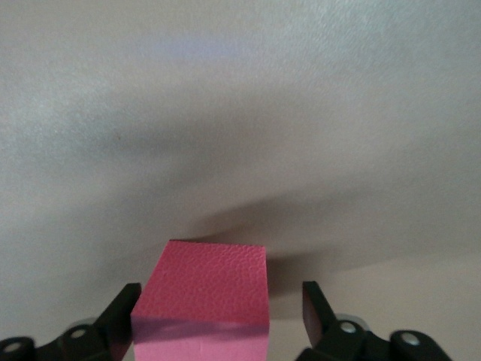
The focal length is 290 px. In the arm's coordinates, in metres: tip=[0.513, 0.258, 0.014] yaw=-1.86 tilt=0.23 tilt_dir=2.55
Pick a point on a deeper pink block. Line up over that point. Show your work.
Deeper pink block: pixel (201, 310)
Where the gripper would land: (223, 287)
Gap right in the picture ≈ -0.005 m
Gap up in the picture ≈ 0.015 m, ignoring height (the point only appears below the landing spot because of the viewpoint)
Picture right, in the arm's axes = (cos(yaw), sin(yaw)) = (cos(-1.86), sin(-1.86)) = (-0.285, -0.958)
Picture up, in the arm's axes = (-sin(yaw), cos(yaw)) = (0.958, -0.285)
Move = gap right * picture right + gap up * picture up = -0.005 * (-0.285, -0.958) + 0.015 * (0.958, -0.285) = (0.016, 0.001) m
Target = tip + move = (0.513, 0.258) + (0.016, 0.001) = (0.529, 0.259) m
Length of the move = sqrt(0.016^2 + 0.001^2) = 0.016 m
Lined up already (within 0.02 m)? 0.016 < 0.02, so yes
